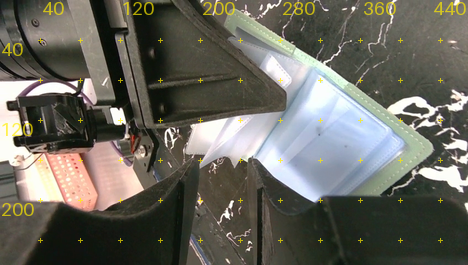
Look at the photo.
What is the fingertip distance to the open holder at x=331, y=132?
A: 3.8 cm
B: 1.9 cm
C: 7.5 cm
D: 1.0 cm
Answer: C
